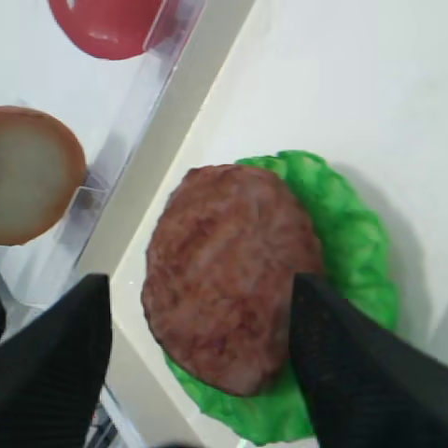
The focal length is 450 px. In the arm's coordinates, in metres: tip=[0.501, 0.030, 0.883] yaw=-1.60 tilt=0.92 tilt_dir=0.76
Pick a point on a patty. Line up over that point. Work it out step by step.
Patty: at (232, 238)
Spot straight below the gripper: (352, 306)
Offset right in the picture ~ -0.024 m
Offset up in the picture ~ 0.025 m
Picture right, in the arm's axes = (cos(yaw), sin(yaw)) = (cos(-1.60), sin(-1.60)) = (-0.029, -1.000)
Picture up, in the arm's axes = (-sin(yaw), cos(yaw)) = (1.000, -0.029)
Move = offset right * picture right + offset up * picture up = -0.024 * (-0.029, -1.000) + 0.025 * (1.000, -0.029) = (0.026, 0.023) m
Goal = tip + move = (0.501, 0.030) + (0.026, 0.023) = (0.527, 0.053) m
Distance to move = sqrt(0.026**2 + 0.023**2) = 0.035 m
Lined up to begin with (within 0.02 m)? 0.035 >= 0.02, so no
